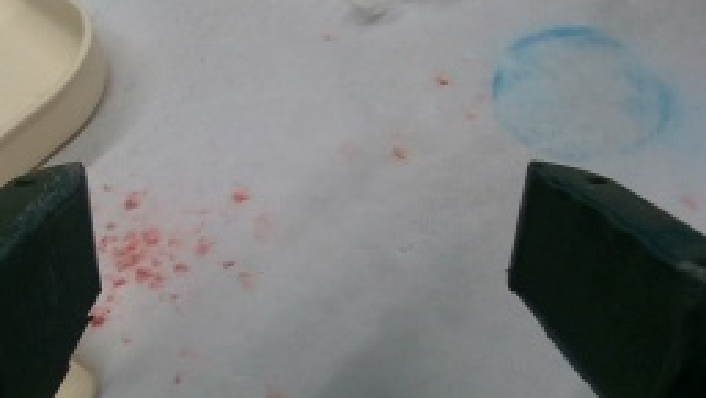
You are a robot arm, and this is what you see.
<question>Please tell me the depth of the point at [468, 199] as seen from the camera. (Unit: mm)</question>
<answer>Its depth is about 160mm.</answer>
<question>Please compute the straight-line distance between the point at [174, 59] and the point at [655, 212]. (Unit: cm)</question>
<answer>That's roughly 15.8cm.</answer>
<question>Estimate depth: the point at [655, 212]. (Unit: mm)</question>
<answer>I'd estimate 92mm.</answer>
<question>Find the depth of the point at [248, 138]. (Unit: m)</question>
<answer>That's 0.177m.</answer>
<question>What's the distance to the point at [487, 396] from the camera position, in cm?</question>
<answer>13.1cm.</answer>
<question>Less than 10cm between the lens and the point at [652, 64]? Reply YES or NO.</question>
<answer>NO</answer>
